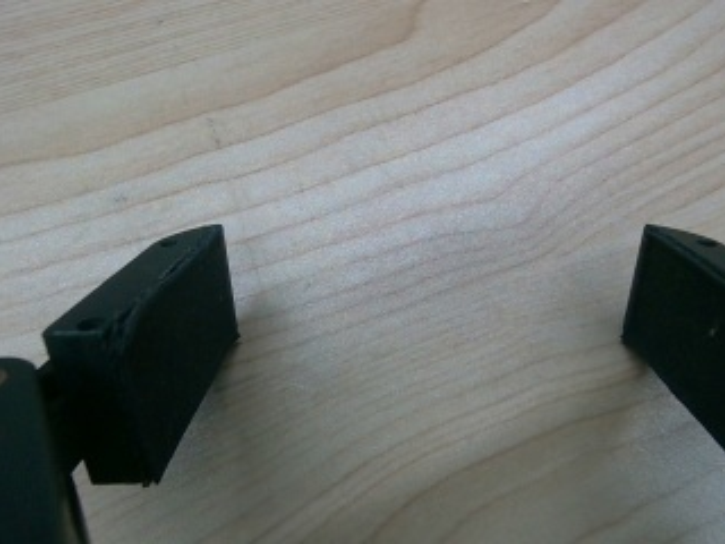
Is it pixel column 143, row 39 or pixel column 723, row 268 that's closer to the camera?
pixel column 723, row 268
I'm wondering how far pixel column 567, row 193 is from pixel column 531, row 300. I need it in mm.
around 32 millimetres
For this image, is pixel column 227, row 87 less than 200 millimetres away from the camera?
yes
I'm wondering how far pixel column 723, row 268 is from pixel column 608, row 114. I need it in mm.
around 79 millimetres
